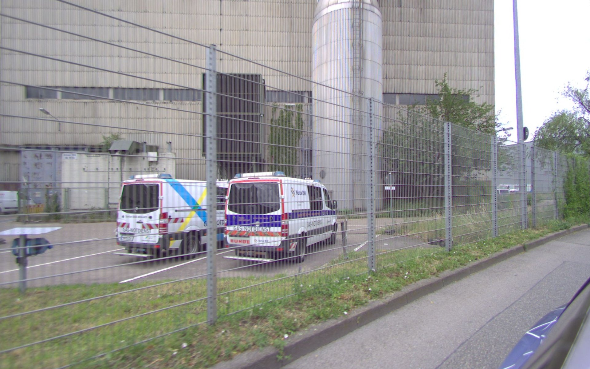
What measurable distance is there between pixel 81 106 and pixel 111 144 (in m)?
9.51

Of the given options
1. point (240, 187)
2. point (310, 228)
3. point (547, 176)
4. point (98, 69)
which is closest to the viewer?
point (98, 69)

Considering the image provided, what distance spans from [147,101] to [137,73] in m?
0.21

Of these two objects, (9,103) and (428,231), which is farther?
(9,103)

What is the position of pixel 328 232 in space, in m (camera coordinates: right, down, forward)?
(1.37, 1.80, 11.13)

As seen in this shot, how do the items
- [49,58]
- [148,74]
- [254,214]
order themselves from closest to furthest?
[49,58] < [148,74] < [254,214]

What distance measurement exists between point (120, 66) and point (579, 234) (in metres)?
12.1

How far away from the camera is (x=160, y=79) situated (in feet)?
8.18

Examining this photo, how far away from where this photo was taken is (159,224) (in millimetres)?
8225

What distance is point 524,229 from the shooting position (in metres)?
8.44

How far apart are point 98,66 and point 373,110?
11.3ft

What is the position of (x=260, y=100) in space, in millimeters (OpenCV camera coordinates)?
(-316, -796, 3142)

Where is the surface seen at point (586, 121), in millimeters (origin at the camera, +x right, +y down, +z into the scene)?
(30387, -5886, 31347)

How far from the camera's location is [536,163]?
31.3ft

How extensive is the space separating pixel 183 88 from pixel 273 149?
2924 centimetres

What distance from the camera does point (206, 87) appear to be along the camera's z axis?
278 centimetres

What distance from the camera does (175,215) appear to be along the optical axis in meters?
10.6

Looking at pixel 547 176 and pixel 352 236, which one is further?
pixel 352 236

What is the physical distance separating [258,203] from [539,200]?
10.4 metres

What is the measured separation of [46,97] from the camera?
30.4m

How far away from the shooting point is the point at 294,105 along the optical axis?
3430mm

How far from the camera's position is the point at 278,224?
308 inches

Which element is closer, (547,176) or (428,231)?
(547,176)
